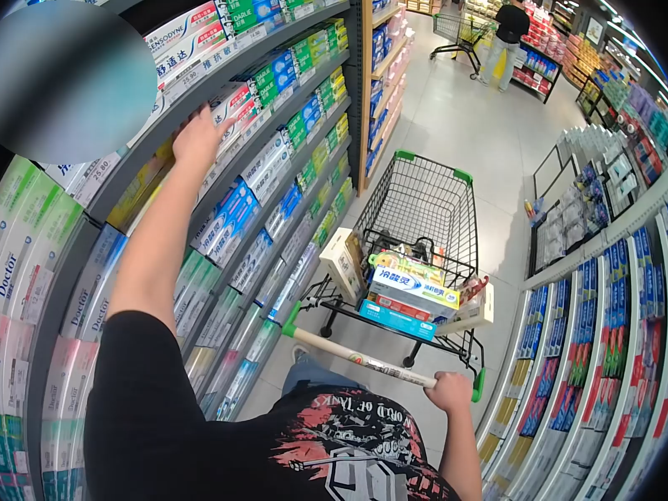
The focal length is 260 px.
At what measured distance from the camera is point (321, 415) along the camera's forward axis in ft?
1.102

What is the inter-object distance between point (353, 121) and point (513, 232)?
1368 mm

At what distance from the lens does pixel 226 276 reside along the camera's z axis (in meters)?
0.734

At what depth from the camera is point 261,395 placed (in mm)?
1267

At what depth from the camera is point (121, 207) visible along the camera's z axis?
1.183 ft

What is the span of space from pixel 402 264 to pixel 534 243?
1448 millimetres

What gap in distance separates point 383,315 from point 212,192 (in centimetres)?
51.8

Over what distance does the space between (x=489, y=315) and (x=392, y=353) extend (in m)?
0.840

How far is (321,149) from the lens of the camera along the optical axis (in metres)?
1.023

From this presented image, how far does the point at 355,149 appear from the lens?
132.8 cm

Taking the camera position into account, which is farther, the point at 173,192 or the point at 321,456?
the point at 173,192

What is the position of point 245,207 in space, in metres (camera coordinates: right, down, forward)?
(-0.256, -0.126, 0.711)

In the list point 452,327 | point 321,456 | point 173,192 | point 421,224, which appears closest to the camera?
point 321,456

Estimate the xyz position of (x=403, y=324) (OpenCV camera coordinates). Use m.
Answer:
(0.182, 0.191, 0.633)

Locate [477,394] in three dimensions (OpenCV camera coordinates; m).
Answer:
(0.356, 0.341, 0.479)

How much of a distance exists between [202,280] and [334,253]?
36.4 cm

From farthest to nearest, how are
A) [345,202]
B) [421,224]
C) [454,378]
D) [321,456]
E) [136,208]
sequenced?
[345,202] > [421,224] > [454,378] > [136,208] > [321,456]

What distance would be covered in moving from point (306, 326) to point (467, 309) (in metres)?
0.900

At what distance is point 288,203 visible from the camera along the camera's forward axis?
38.17 inches

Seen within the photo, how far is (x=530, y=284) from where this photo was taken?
131.2cm

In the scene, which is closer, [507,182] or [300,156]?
[300,156]

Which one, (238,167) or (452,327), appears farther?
(452,327)

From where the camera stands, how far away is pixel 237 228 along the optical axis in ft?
2.306
